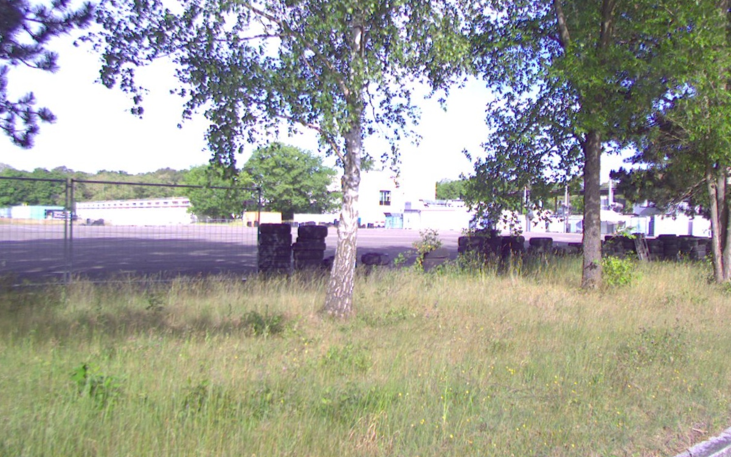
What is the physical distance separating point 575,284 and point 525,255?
3.45 m

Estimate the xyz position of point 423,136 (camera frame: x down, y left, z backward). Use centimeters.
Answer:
(-147, -98, -1001)

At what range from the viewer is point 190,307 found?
7.54 metres

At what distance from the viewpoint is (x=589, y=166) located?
994cm

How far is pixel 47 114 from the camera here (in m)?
8.56

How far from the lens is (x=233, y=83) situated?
7063 millimetres

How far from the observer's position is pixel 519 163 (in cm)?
1206

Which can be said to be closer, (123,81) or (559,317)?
(559,317)

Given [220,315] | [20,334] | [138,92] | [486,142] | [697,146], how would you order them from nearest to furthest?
[20,334] → [220,315] → [138,92] → [697,146] → [486,142]

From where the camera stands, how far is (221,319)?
22.7ft

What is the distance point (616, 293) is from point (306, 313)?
5047 millimetres

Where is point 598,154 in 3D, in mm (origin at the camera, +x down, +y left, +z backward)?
(-1176, -3881, -9906)

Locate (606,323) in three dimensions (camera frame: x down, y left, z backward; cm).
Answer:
(111, -294, -723)

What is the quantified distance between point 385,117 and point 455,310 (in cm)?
379

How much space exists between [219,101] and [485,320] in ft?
13.8

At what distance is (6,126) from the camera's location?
8.31 meters

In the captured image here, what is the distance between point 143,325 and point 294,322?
163 cm

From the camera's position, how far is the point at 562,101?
1049cm

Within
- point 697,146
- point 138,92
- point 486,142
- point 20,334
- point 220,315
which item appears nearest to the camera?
point 20,334

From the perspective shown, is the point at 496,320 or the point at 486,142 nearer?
the point at 496,320

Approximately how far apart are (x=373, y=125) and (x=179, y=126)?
11.2 ft

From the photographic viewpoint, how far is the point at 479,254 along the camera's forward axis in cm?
1183

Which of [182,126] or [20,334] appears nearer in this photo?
[20,334]
